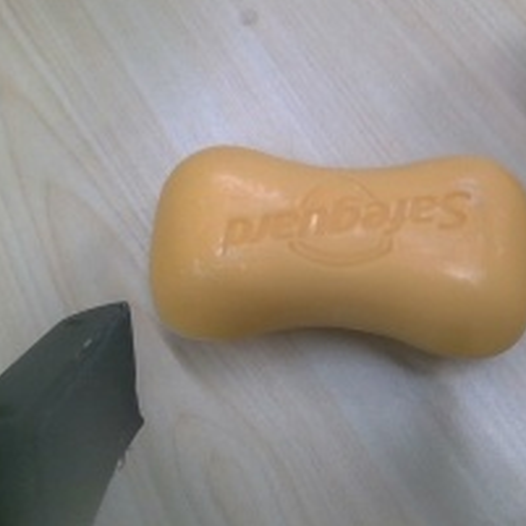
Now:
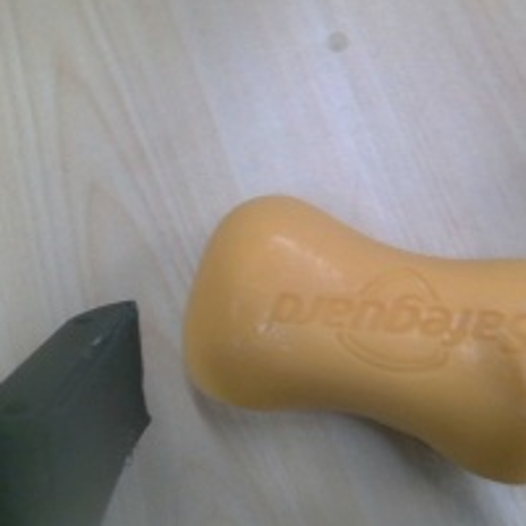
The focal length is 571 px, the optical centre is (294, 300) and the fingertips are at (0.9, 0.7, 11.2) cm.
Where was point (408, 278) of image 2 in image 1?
[343, 184]
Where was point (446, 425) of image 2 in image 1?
[404, 308]
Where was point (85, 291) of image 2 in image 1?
[56, 280]
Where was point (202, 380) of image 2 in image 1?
[174, 323]
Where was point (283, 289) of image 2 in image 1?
[232, 215]
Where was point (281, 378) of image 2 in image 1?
[245, 297]
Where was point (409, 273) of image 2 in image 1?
[343, 180]
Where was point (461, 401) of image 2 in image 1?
[413, 280]
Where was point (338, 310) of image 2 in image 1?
[285, 223]
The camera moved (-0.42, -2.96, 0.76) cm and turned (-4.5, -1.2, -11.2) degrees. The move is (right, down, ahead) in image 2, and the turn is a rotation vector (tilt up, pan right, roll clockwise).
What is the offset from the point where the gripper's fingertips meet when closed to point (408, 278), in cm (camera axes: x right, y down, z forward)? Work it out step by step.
Match in image 1: (343, 184)
Lens distortion: small
With the camera's turn undone = (343, 184) rotated by (4.5, 1.2, 11.2) degrees = (383, 150)
Parallax in y = 150 − 278 = -128 px
Pixels from centre = 150 − 300 = -150 px
Depth = (focal length × move down − pixels from centre × move ahead) / parallax = (571 × (-2.96) − (-150) × 0.76) / (-128) = (-1690.16 − (-114)) / (-128) = -1576.16 / (-128) = 12.3 cm
Right of the camera = (x − centre x) × depth / focal length = (408 − 294) × 12.3 / 571 = 2.5 cm
Down from the camera = (y − centre y) × depth / focal length = (278 − 300) × 12.3 / 571 = -0.5 cm
From the fingertips = (right, down, depth) − fingertips = (2.5, -0.5, 12.3) − (0.9, 0.7, 11.2) = (1.6, -1.2, 1.1) cm
Would closing now pinch that exact spot? maybe
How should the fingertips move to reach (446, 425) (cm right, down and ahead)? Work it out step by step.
Match in image 1: (404, 308)
Lens distortion: small
With the camera's turn undone = (404, 308) rotated by (4.5, 1.2, 11.2) degrees = (417, 286)
Parallax in y = 286 − 425 = -139 px
Pixels from centre = 286 − 300 = -14 px
Depth = (focal length × move down − pixels from centre × move ahead) / parallax = (571 × (-2.96) − (-14) × 0.76) / (-139) = (-1690.16 − (-10.64)) / (-139) = -1679.52 / (-139) = 12.1 cm
Right of the camera = (x − centre x) × depth / focal length = (446 − 294) × 12.1 / 571 = 3.2 cm
Down from the camera = (y − centre y) × depth / focal length = (425 − 300) × 12.1 / 571 = 2.6 cm
From the fingertips = (right, down, depth) − fingertips = (3.2, 2.6, 12.1) − (0.9, 0.7, 11.2) = (2.3, 1.9, 0.9) cm
Would closing now pinch that exact spot? no
